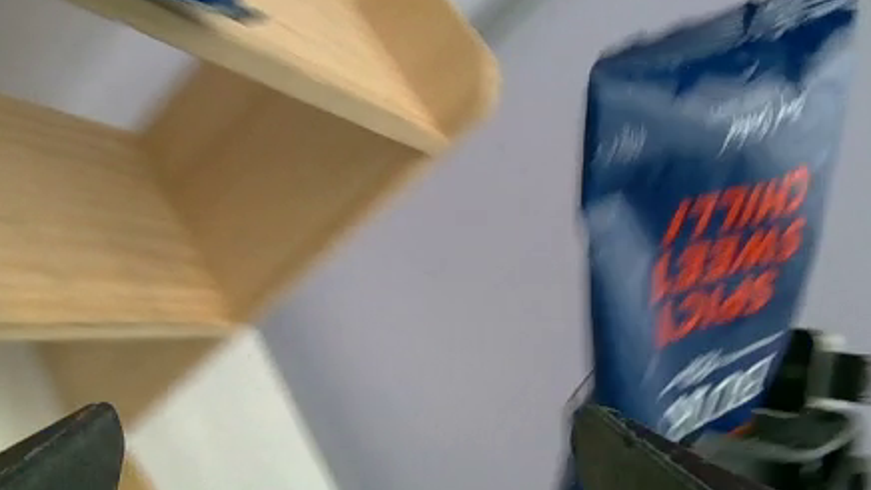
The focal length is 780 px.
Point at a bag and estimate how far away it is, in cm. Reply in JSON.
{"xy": [716, 113], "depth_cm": 19.5}
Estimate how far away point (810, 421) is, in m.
0.32
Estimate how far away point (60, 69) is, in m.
0.64
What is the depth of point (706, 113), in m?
0.19
